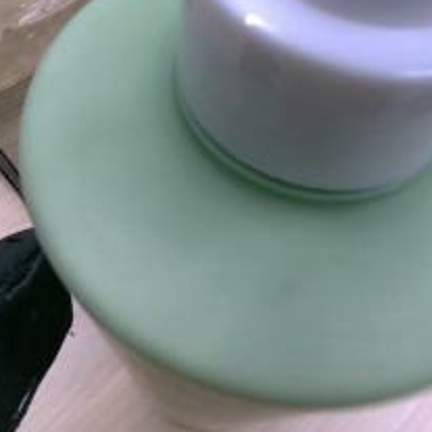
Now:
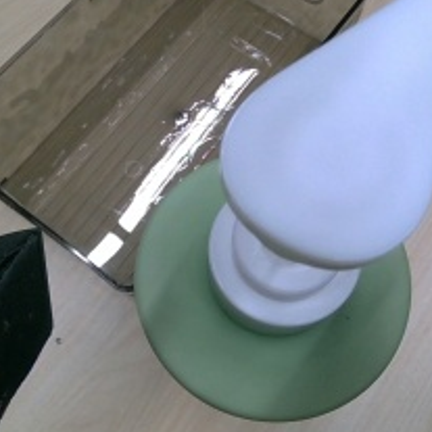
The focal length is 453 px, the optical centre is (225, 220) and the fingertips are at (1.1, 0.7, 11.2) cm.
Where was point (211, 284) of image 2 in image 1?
[176, 92]
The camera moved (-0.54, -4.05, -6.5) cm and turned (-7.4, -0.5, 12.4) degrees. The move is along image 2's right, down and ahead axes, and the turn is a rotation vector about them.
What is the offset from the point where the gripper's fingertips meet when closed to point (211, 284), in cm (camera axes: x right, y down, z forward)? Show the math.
Match in image 1: (176, 92)
Lens distortion: small
With the camera's turn undone = (176, 92) rotated by (7.4, 0.5, -12.4) degrees = (144, 41)
Shift in y = 41 − 284 = -243 px
Pixels from centre = 41 − 220 = -179 px
Depth = (focal length × move down − pixels from centre × move ahead) ÷ shift = (453 × (-4.05) − (-179) × (-6.5)) ÷ (-243) = (-1834.65 − 1163.5) ÷ (-243) = -2998.15 ÷ (-243) = 12.3 cm
Right of the camera = (x − centre x) × depth ÷ focal length = (211 − 225) × 12.3 ÷ 453 = -0.4 cm
Down from the camera = (y − centre y) × depth ÷ focal length = (284 − 220) × 12.3 ÷ 453 = 1.7 cm
Offset = (right, down, depth) − fingertips = (-0.4, 1.7, 12.3) − (1.1, 0.7, 11.2) = (-1.5, 1.0, 1.1) cm
Would the fingertips close on that exact spot? maybe
